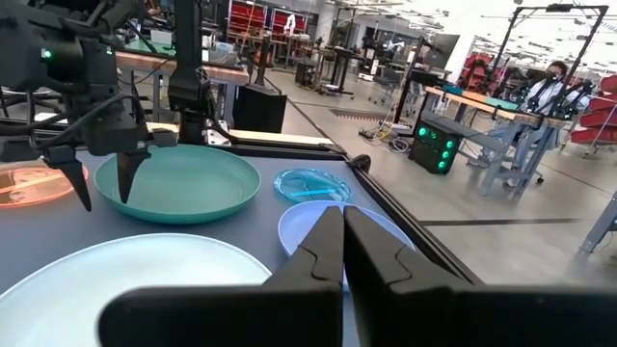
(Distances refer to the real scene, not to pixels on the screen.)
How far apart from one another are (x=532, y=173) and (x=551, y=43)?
150.1 centimetres

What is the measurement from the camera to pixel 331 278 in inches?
2.39

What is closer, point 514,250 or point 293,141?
point 293,141

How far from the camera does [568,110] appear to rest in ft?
9.756

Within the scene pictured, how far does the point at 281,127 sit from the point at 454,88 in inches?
79.84

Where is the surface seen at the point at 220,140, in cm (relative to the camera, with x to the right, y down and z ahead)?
(-20.0, -7.5, 71.4)

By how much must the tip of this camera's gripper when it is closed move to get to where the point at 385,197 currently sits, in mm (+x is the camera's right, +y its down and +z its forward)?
(142, 29, 511)

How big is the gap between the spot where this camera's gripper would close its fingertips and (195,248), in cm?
32.3

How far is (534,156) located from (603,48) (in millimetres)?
1537

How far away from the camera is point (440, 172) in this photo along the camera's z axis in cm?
341.6

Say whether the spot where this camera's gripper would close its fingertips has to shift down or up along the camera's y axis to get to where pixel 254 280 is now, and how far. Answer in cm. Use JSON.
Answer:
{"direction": "down", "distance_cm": 10.3}

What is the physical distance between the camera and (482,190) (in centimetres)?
315.4

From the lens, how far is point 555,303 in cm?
3.4

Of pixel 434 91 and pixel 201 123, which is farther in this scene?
pixel 434 91

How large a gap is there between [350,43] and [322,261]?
525.2cm

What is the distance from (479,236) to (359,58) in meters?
3.354

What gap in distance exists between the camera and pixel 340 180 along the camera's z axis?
0.653 meters

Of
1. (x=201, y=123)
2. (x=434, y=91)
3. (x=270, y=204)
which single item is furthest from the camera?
(x=434, y=91)

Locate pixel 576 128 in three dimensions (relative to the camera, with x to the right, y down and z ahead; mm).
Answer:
(3896, -641, 4488)

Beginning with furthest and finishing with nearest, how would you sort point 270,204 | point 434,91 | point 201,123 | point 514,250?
point 434,91 > point 514,250 > point 201,123 > point 270,204

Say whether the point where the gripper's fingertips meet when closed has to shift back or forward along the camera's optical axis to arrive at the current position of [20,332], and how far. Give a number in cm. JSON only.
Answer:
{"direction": "forward", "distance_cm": 14.6}

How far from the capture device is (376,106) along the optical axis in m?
5.074

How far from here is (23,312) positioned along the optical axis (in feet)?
0.876

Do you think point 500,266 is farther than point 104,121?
Yes

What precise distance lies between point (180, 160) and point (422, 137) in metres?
3.353

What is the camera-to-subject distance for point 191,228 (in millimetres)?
431

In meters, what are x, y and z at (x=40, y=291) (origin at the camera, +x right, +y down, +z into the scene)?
(-0.247, 0.110, 0.286)
